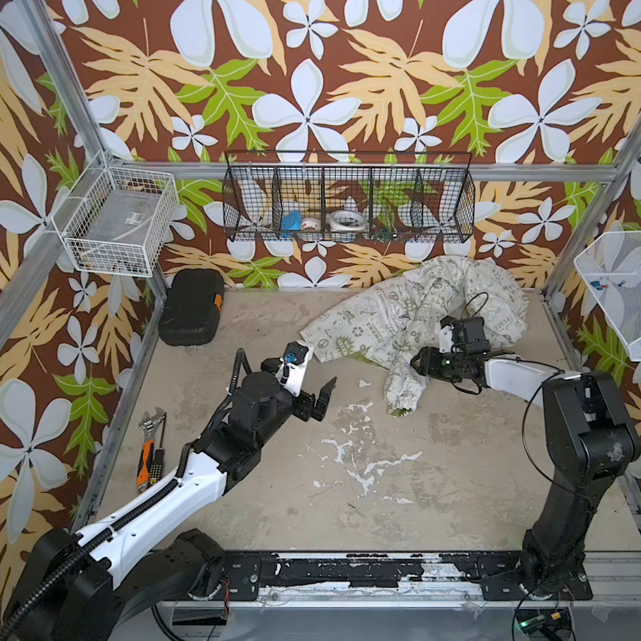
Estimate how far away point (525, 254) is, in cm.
117.6
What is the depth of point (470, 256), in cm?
117.0
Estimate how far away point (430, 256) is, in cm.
117.7
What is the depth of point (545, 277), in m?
1.247
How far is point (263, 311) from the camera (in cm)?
119.1
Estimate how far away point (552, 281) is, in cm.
123.0
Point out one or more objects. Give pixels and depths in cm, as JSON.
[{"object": "black tool case", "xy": [193, 302], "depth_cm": 114.4}]
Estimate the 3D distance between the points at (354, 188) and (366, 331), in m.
0.362
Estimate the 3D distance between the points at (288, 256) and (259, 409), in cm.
68.2
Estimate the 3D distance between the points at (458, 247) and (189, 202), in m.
0.742
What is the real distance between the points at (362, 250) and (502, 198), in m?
0.385
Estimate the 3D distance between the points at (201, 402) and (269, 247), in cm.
46.5
